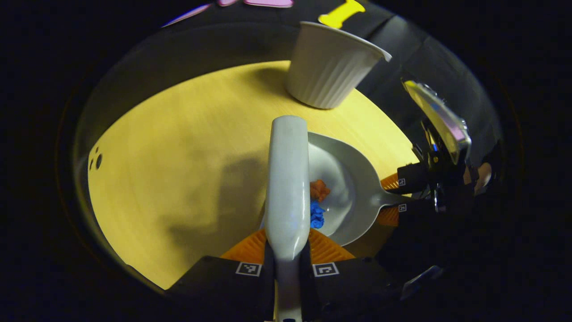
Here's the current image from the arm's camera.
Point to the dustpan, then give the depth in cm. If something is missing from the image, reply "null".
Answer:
(353, 179), 25.3 cm
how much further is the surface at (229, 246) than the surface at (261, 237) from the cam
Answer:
9.3 cm
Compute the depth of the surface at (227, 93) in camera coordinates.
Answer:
35.3 cm
